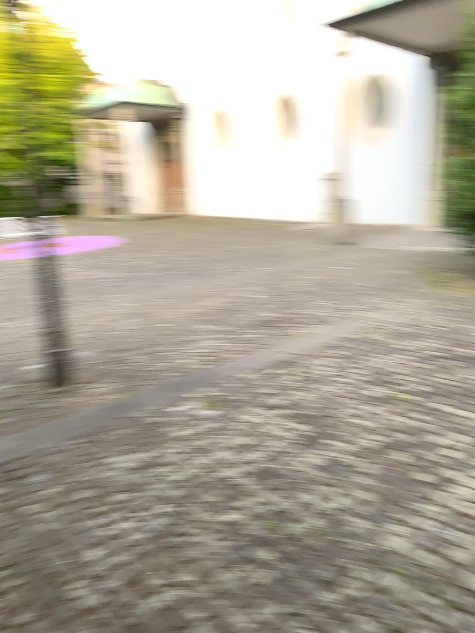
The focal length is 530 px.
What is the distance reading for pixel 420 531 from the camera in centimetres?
222

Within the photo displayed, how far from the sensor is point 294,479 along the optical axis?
267cm

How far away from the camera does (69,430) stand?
11.2 ft

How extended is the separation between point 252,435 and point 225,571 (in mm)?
1170

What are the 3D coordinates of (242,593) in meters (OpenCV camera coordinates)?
(0.01, 1.02, 1.94)

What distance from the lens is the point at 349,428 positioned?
320 centimetres

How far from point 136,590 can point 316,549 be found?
0.73m

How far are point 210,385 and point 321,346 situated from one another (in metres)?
1.23

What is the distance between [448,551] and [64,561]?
1563 mm

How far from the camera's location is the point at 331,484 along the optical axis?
2605 mm

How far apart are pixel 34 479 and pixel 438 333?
365cm

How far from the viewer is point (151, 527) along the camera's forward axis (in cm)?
238

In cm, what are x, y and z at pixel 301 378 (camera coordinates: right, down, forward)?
(49, 49, 407)

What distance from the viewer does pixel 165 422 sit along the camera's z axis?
11.3 feet

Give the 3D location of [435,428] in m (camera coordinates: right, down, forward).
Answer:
(1.17, 0.67, 3.12)

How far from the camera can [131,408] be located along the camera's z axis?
12.3ft

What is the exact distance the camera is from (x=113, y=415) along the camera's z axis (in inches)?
142

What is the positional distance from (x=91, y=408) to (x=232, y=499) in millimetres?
1632
